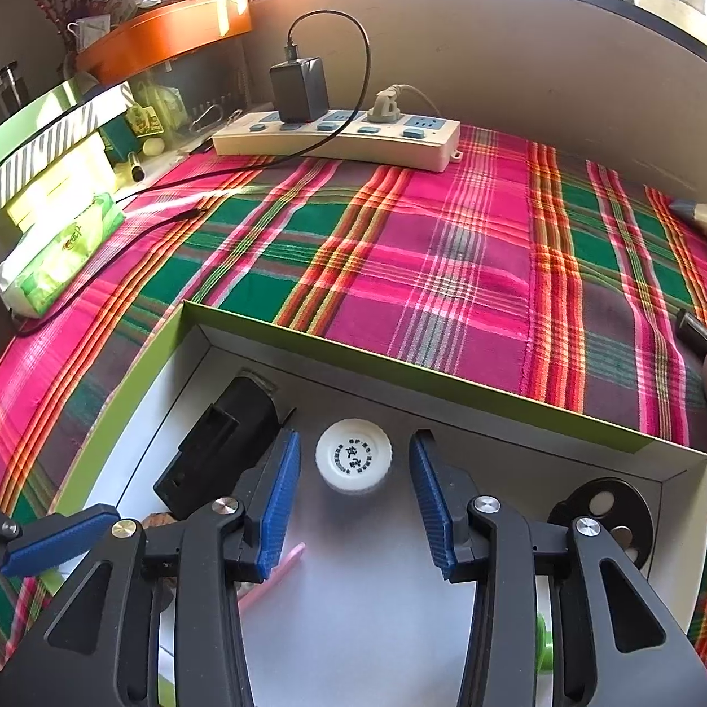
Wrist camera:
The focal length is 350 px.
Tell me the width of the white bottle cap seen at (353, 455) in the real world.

Approx. 2.6 centimeters.

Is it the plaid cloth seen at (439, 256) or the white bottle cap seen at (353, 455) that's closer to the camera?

The white bottle cap.

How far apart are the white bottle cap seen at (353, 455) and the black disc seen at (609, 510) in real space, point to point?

Approx. 9.5 centimeters.

